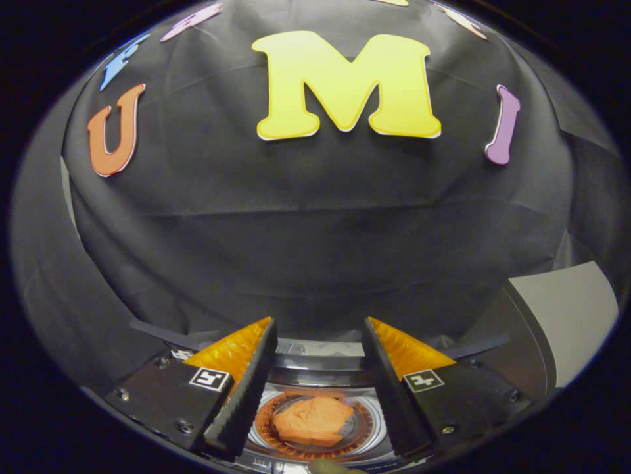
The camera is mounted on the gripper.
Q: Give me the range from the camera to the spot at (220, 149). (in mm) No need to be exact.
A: 368 millimetres
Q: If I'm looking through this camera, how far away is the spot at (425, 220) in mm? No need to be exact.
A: 473 millimetres
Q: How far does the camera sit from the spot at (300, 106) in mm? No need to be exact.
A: 310 millimetres
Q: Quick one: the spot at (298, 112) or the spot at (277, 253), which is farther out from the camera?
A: the spot at (277, 253)
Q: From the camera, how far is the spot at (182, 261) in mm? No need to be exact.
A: 562 millimetres
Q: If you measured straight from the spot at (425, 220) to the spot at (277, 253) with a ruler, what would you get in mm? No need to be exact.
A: 386 millimetres
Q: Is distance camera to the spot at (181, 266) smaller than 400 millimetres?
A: no
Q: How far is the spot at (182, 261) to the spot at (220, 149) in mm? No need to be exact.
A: 411 millimetres
